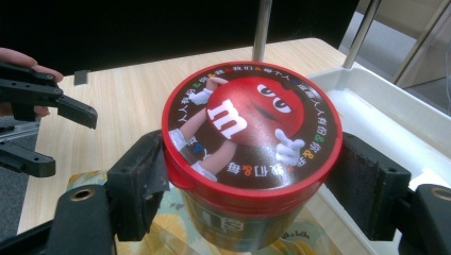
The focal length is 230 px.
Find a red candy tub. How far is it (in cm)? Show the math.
Position in the image: (252, 136)
Endpoints: (173, 93), (308, 199)
Size in pixels = sqrt((308 - 173)**2 + (199 - 93)**2) = 172 px
Real size ~ 6.4 cm
Distance from the camera = focal length * real size / size in pixels = 230 * 6.4 / 172 = 8.6 cm
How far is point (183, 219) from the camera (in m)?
0.18
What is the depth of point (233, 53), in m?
0.51
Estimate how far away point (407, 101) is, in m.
0.29
